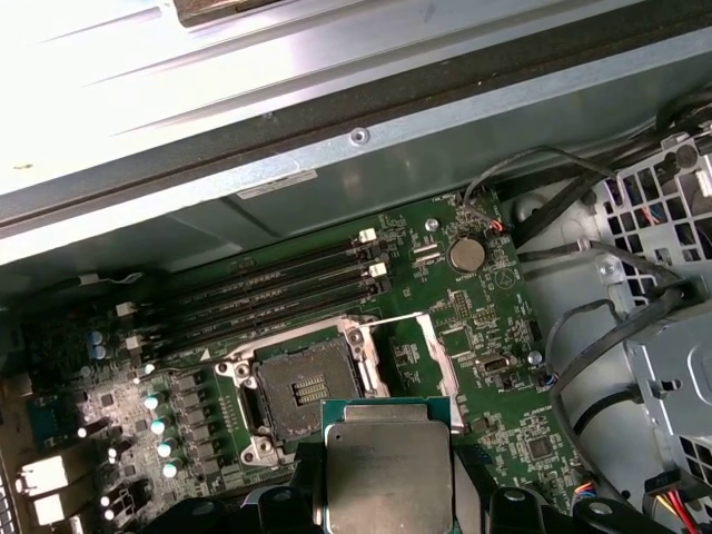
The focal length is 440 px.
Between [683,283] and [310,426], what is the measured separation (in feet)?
0.680

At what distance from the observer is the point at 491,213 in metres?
0.267

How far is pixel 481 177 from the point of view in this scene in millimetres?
237

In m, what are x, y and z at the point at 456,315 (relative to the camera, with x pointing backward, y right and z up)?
(-0.266, 0.061, -0.026)

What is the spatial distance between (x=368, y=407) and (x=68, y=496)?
206 millimetres

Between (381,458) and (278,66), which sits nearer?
(381,458)

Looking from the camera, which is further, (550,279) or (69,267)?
(550,279)

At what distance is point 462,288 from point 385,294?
47 millimetres

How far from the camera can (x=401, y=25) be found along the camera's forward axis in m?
0.287

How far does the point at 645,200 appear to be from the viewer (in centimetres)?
23.3

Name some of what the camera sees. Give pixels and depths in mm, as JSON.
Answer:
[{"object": "cpu cover", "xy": [436, 359], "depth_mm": 264}, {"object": "empty socket", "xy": [304, 389], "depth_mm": 263}]

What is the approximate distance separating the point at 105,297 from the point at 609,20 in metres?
0.284

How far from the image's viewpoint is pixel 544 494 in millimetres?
259

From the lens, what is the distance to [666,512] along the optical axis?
0.228 meters

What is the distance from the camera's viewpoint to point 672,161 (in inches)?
8.13

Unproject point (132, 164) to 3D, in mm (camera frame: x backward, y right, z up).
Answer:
(-120, -61, 30)

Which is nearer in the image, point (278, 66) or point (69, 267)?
point (69, 267)

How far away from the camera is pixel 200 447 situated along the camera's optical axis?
0.259 m
